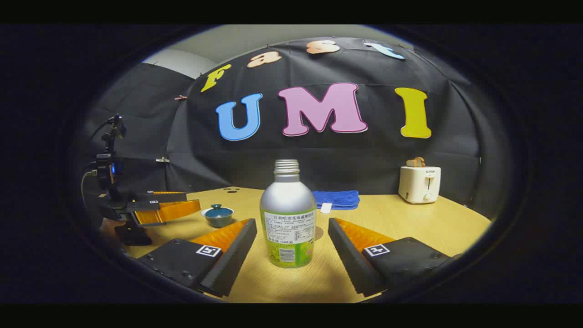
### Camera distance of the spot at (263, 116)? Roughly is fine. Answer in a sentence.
The spot at (263, 116) lies at roughly 59cm from the camera.

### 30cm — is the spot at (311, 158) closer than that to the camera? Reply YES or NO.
NO.

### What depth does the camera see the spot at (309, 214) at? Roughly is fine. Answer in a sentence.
The range from the camera to the spot at (309, 214) is 15cm.

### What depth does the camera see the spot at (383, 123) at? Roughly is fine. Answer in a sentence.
From the viewpoint of this photo, the spot at (383, 123) is 45cm away.

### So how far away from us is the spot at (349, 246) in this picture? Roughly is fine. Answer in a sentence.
Looking through the camera, the spot at (349, 246) is about 8cm away.

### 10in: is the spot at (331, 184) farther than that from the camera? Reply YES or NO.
YES.

